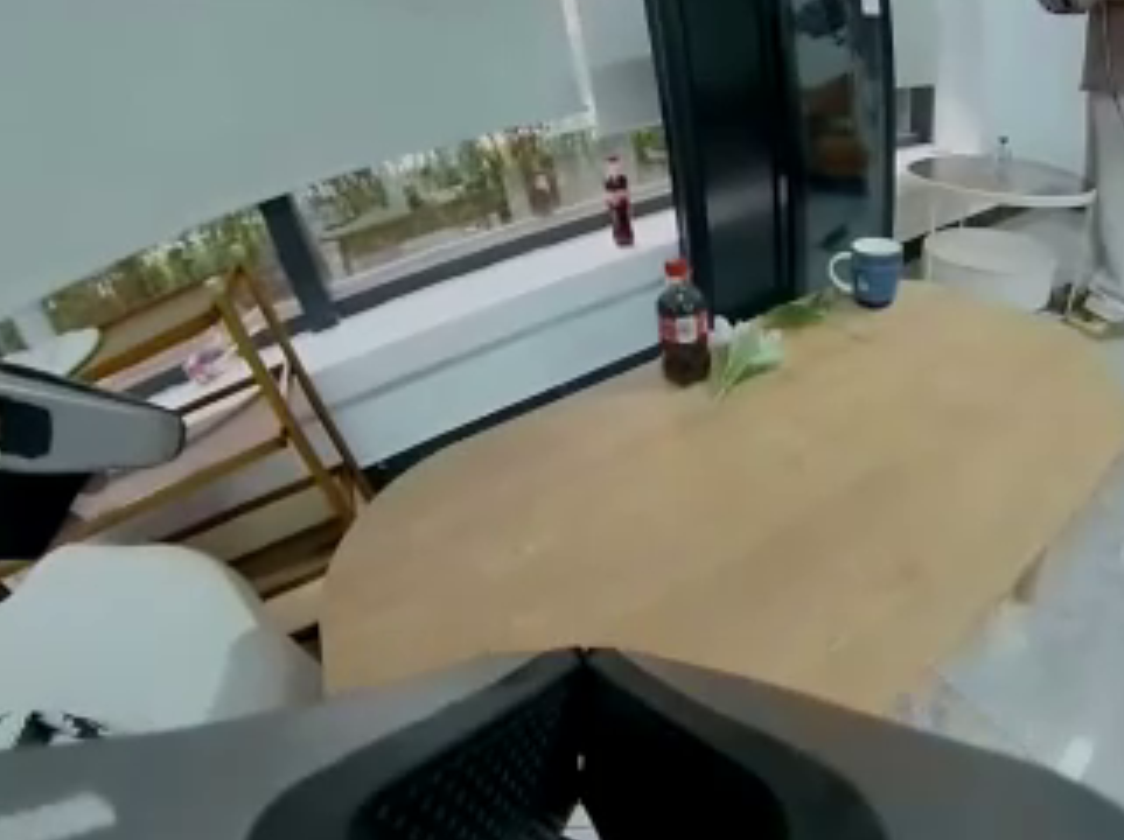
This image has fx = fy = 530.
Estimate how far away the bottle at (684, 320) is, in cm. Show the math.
Real size ≈ 14.6 cm
Opposite edges: (684, 260), (684, 383)
Size in pixels = 383 − 260 = 123 px
Distance = focal length × real size ÷ size in pixels = 530 × 14.6 ÷ 123 = 62.9 cm
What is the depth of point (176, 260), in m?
1.055
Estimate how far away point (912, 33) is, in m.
1.626
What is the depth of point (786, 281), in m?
1.079
